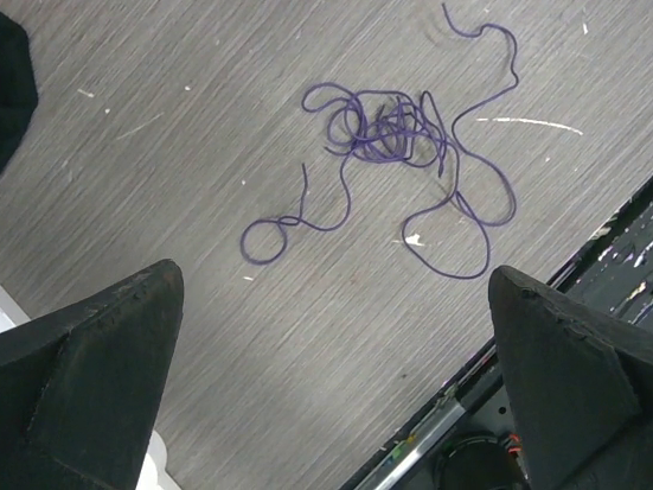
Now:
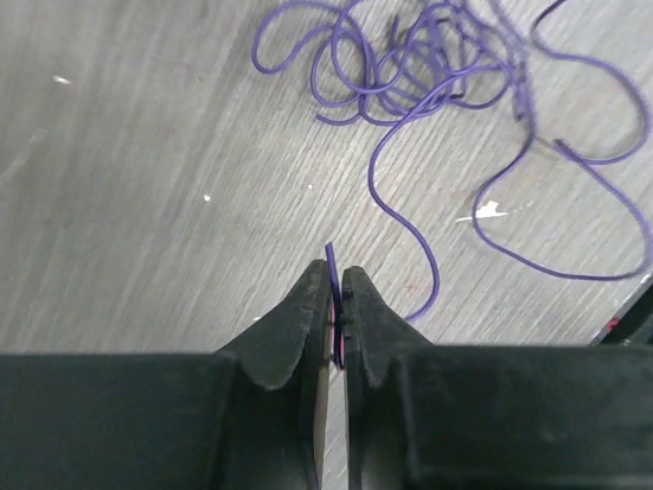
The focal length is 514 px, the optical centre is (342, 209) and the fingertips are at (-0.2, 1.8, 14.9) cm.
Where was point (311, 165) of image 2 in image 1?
[313, 178]
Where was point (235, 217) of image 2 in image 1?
[256, 200]
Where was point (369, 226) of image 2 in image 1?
[337, 229]
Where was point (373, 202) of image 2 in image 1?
[344, 213]
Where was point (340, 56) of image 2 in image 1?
[348, 118]
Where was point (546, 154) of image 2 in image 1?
[454, 212]
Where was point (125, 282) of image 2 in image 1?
[169, 225]
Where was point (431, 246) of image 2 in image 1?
[373, 254]
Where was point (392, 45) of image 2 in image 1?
[377, 121]
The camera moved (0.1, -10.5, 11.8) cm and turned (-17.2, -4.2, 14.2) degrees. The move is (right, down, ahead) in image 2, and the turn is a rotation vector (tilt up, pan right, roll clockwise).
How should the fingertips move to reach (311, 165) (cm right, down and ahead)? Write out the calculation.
Match in image 1: (313, 178)
Lens distortion: small
Corrected for the turn = (313, 178) rotated by (17.2, 4.2, -14.2) degrees = (323, 21)
Parallax in y = 21 − 165 = -144 px
Pixels from centre = 21 − 209 = -188 px
Depth = (focal length × move down − pixels from centre × move ahead) / parallax = (514 × (-10.5) − (-188) × 11.8) / (-144) = (-5397 − (-2218.4)) / (-144) = -3178.6 / (-144) = 22.1 cm
Right of the camera = (x − centre x) × depth / focal length = (311 − 342) × 22.1 / 514 = -1.3 cm
Down from the camera = (y − centre y) × depth / focal length = (165 − 209) × 22.1 / 514 = -1.9 cm
From the fingertips = (right, down, depth) − fingertips = (-1.3, -1.9, 22.1) − (-0.2, 1.8, 14.9) = (-1.1, -3.7, 7.2) cm
Between the fingers? no
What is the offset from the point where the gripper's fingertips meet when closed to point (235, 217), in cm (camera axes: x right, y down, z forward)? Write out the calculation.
Match in image 1: (256, 200)
Lens distortion: small
Corrected for the turn = (256, 200) rotated by (17.2, 4.2, -14.2) degrees = (272, 61)
Parallax in y = 61 − 217 = -156 px
Pixels from centre = 61 − 209 = -148 px
Depth = (focal length × move down − pixels from centre × move ahead) / parallax = (514 × (-10.5) − (-148) × 11.8) / (-156) = (-5397 − (-1746.4)) / (-156) = -3650.6 / (-156) = 23.4 cm
Right of the camera = (x − centre x) × depth / focal length = (235 − 342) × 23.4 / 514 = -4.9 cm
Down from the camera = (y − centre y) × depth / focal length = (217 − 209) × 23.4 / 514 = 0.4 cm
From the fingertips = (right, down, depth) − fingertips = (-4.9, 0.4, 23.4) − (-0.2, 1.8, 14.9) = (-4.7, -1.4, 8.5) cm
Between the fingers? no
